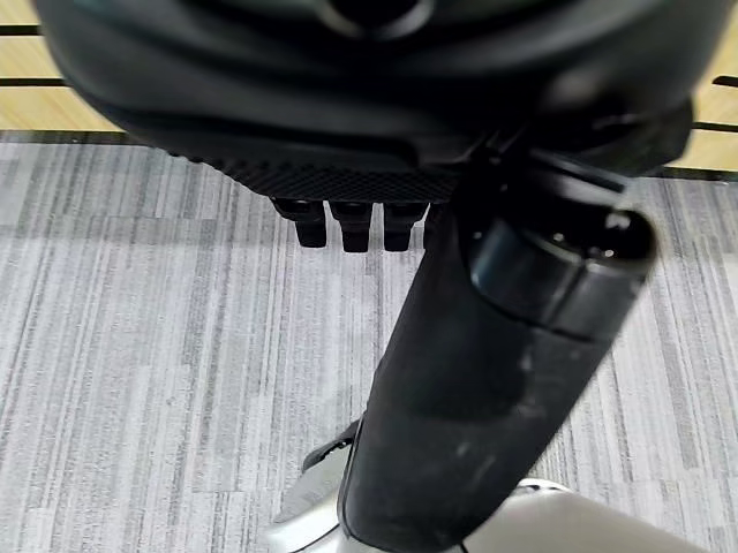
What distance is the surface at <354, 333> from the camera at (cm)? 64.5 cm
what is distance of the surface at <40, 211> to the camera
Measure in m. 0.658 m
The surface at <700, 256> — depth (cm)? 76.4 cm
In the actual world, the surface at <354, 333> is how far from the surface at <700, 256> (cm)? 77.0 cm
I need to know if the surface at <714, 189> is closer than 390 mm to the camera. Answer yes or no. no
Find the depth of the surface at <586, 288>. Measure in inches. 2.1 in
